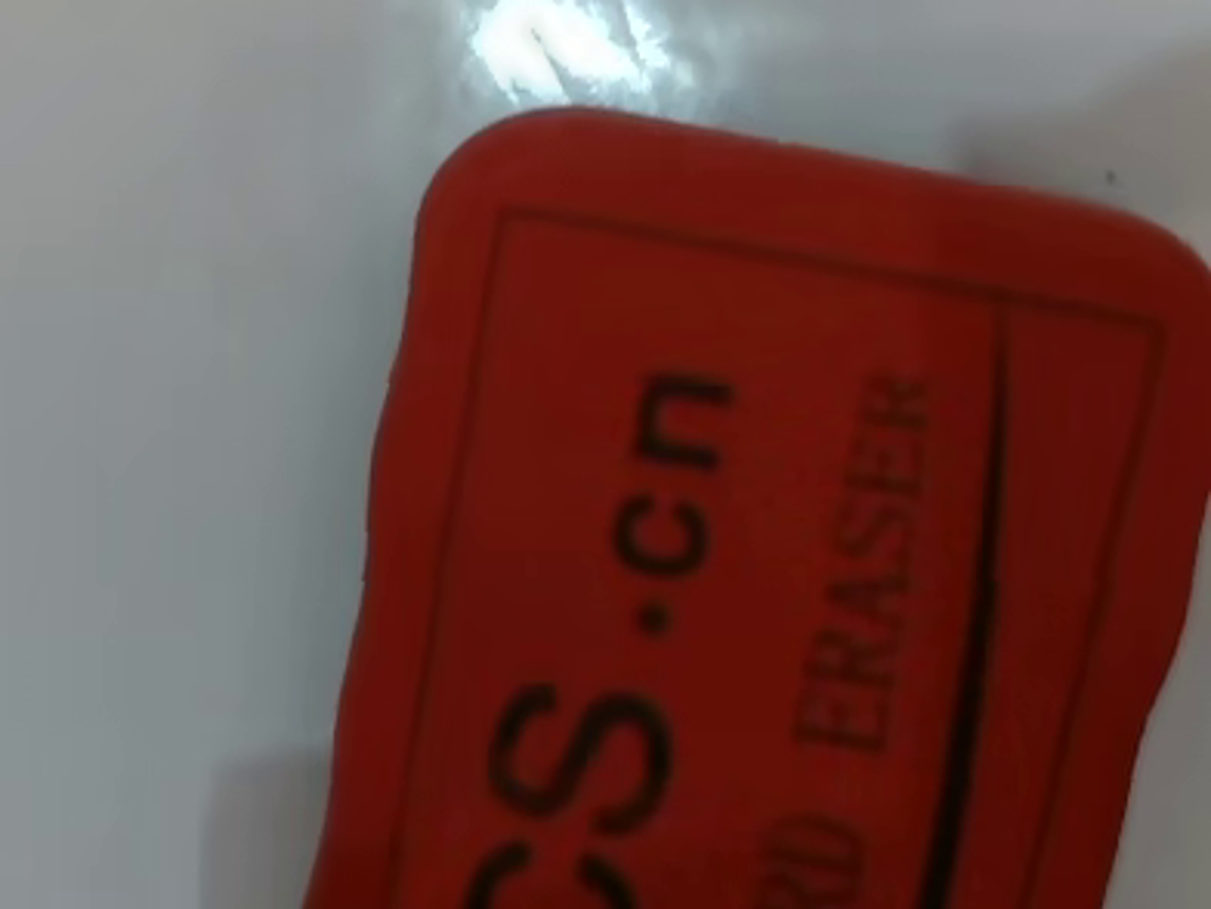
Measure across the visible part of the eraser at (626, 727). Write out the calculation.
Real span ≈ 5.4 cm
Opposite edges: (347, 677), (1119, 818)
Apparent span = sqrt((1119 - 347)^2 + (818 - 677)^2) = 785 px
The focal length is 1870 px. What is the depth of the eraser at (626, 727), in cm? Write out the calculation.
Distance from the camera = focal length * real span / apparent span = 1870 * 5.4 / 785 = 12.9 cm
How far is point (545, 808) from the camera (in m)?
0.130
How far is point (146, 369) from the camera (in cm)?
15.3
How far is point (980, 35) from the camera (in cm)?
13.9
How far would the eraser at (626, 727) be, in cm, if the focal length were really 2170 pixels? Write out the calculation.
Distance from the camera = focal length * real span / apparent span = 2170 * 5.4 / 785 = 14.9 cm
